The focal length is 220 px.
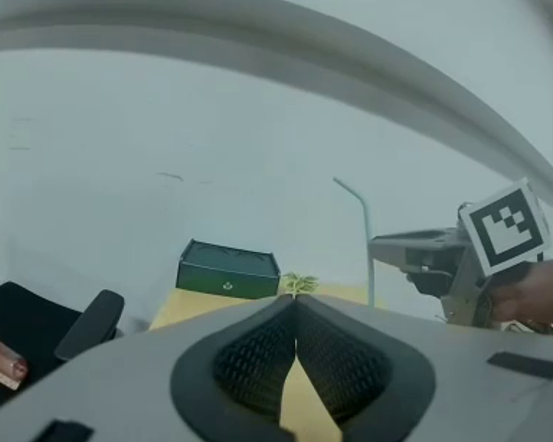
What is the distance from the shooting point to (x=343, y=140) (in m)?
0.64

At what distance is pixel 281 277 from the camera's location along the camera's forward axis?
0.58m

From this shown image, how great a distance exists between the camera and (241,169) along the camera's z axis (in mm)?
609

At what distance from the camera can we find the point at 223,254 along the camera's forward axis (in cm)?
59.4

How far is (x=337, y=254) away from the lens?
0.72 m

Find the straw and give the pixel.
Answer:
[367,232]

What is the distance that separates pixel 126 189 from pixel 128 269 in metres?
0.25

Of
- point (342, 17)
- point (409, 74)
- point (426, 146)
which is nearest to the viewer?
point (342, 17)

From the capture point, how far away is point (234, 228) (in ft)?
2.10

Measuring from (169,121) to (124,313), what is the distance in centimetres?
63.7

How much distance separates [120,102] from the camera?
50.9 cm

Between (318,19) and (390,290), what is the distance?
3.144 ft

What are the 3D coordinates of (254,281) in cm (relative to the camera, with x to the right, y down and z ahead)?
(-5.4, 14.8, 52.7)

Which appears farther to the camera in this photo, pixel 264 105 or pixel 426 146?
pixel 426 146

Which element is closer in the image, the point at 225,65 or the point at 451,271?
the point at 451,271

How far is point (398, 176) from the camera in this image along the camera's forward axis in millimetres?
700

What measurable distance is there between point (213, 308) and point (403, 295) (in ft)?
2.50

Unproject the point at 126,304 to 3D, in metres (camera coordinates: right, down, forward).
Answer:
(-0.495, 0.286, 0.633)
